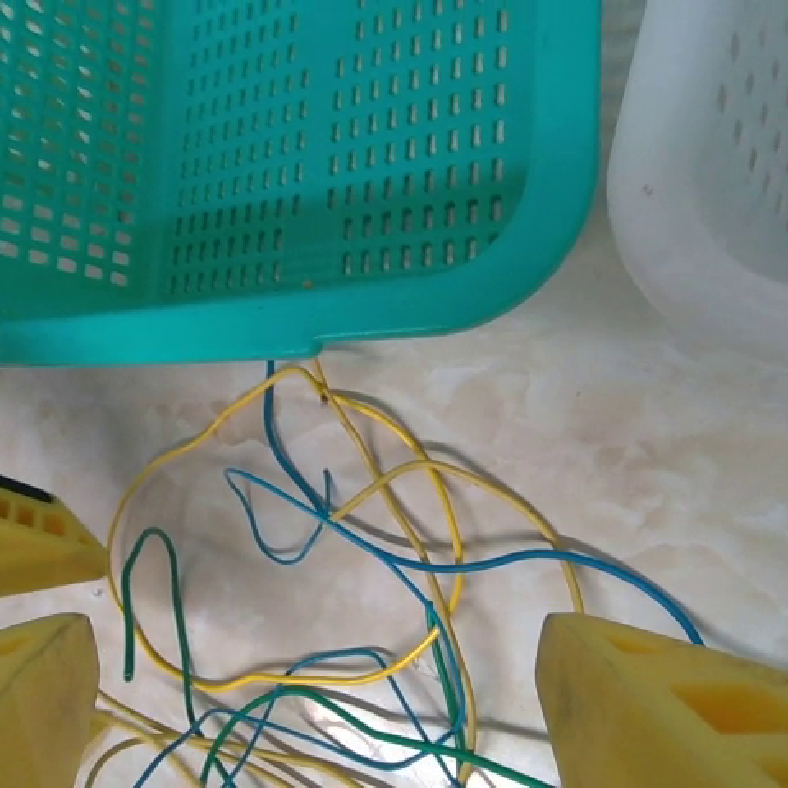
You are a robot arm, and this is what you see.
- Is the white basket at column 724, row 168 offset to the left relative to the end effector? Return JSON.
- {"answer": false}
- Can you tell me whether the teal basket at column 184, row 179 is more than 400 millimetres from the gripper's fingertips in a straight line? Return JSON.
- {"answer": false}
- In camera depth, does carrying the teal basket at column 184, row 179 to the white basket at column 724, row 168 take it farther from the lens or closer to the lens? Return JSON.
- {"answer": "closer"}
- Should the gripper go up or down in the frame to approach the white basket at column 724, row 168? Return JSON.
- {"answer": "up"}
